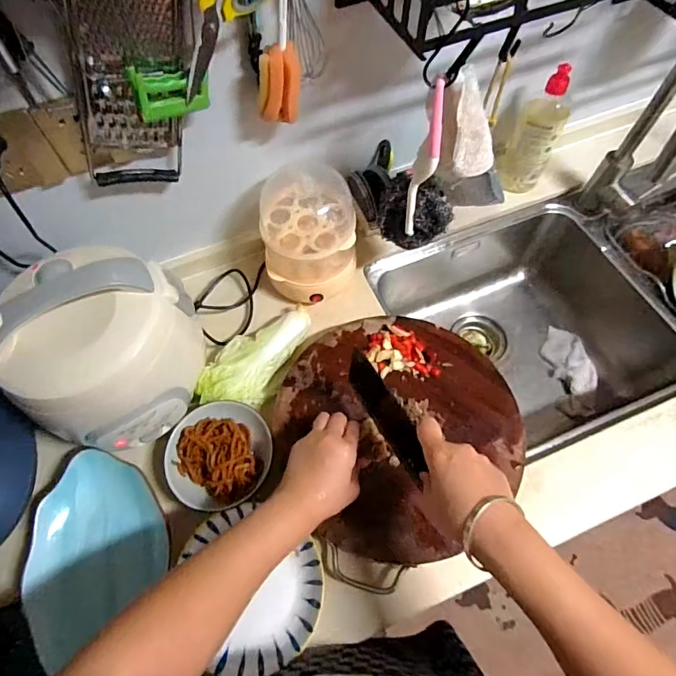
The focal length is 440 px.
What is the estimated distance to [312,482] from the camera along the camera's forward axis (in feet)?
1.541

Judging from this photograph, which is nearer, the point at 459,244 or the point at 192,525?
the point at 192,525

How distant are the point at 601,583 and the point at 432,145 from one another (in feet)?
4.286

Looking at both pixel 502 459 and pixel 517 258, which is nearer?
pixel 502 459

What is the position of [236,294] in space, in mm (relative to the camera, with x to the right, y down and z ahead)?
(-175, -76, 738)

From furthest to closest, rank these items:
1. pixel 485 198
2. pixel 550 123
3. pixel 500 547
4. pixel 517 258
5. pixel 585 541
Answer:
pixel 585 541 → pixel 517 258 → pixel 550 123 → pixel 485 198 → pixel 500 547

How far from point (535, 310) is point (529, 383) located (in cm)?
15.9

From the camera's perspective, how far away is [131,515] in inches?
22.36

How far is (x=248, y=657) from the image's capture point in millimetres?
502

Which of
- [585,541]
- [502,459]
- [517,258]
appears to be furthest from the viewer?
[585,541]

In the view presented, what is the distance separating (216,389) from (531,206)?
2.144ft

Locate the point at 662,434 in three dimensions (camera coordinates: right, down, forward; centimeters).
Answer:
(44.2, 13.0, 63.7)

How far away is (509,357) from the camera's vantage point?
921mm

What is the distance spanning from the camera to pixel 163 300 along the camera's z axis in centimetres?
51.1

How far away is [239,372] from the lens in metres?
0.618

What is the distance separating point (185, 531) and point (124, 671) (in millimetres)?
230

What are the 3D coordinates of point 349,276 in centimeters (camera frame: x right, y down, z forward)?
(1.6, -10.1, 71.5)

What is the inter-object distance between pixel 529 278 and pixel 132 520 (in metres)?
0.855

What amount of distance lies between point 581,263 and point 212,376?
2.428 feet

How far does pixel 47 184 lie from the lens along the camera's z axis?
1.697ft

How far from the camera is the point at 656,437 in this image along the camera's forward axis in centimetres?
63.8

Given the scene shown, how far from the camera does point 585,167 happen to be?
912 mm

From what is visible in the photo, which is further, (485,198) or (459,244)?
(459,244)
